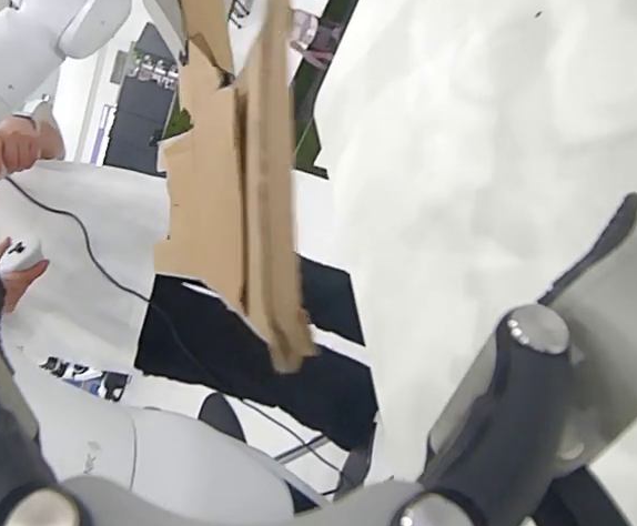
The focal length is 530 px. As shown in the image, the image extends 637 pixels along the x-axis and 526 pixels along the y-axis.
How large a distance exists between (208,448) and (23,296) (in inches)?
20.19

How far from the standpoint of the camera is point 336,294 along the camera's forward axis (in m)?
1.003

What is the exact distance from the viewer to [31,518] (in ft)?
0.194

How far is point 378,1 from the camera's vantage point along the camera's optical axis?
604mm

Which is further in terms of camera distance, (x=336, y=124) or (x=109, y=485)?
(x=336, y=124)

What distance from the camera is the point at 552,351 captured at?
83 millimetres

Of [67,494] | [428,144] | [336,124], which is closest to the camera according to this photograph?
[67,494]

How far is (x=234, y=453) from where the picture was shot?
1.823ft

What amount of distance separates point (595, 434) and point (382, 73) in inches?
20.95

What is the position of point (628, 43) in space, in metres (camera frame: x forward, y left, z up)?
(0.268, -0.164, 0.114)

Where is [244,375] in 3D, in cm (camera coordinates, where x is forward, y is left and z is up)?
(92.1, 12.4, -18.3)

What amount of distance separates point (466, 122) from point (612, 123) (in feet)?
0.444

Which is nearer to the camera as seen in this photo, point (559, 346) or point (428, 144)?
point (559, 346)

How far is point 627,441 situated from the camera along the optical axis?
24.6cm

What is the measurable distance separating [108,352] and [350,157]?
568 mm

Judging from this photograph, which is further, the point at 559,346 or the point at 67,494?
the point at 559,346

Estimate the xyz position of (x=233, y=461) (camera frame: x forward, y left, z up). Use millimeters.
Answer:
(548, 84, -191)

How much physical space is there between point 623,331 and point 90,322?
908mm

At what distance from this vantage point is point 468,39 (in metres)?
0.411

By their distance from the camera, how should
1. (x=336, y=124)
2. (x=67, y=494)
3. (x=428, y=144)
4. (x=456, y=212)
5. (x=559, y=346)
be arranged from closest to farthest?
(x=67, y=494)
(x=559, y=346)
(x=456, y=212)
(x=428, y=144)
(x=336, y=124)

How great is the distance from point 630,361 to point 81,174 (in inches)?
39.35

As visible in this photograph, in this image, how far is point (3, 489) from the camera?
6.3 cm

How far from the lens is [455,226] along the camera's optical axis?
0.392 metres
